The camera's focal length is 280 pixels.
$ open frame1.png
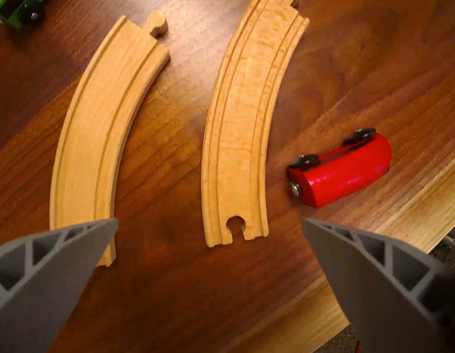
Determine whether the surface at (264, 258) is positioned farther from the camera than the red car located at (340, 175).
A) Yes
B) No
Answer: A)
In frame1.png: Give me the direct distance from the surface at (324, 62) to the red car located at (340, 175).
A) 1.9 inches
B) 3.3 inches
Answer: B)
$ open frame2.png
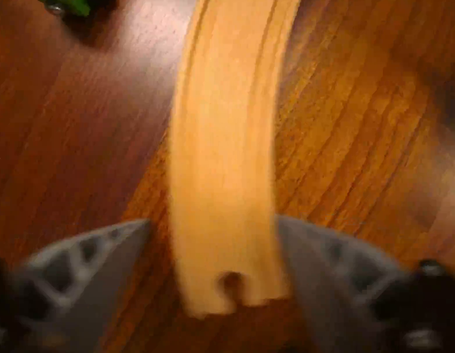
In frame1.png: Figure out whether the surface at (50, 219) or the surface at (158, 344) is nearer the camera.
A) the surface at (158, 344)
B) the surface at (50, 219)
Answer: B)
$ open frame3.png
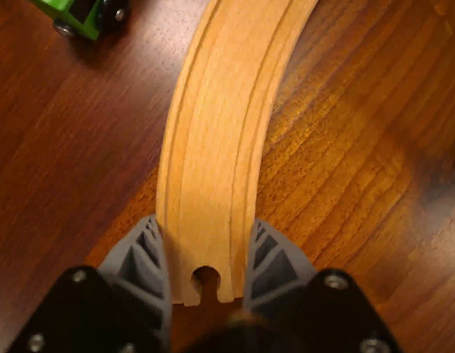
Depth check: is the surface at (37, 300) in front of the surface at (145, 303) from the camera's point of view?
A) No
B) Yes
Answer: A)
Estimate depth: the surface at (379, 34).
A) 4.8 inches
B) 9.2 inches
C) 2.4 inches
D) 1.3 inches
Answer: A)
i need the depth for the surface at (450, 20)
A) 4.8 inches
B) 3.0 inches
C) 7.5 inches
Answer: A)
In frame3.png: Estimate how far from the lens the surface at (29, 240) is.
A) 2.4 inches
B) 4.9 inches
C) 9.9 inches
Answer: B)
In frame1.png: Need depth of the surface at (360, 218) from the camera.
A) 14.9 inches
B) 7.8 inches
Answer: B)
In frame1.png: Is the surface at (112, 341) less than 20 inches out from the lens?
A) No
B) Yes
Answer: B)
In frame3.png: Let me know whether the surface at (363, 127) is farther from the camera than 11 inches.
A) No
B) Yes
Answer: A)
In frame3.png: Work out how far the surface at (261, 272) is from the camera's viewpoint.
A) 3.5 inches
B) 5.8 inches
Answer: A)
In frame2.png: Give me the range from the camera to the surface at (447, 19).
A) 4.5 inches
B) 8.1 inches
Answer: A)
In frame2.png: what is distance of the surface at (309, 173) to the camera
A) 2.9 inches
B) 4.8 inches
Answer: B)
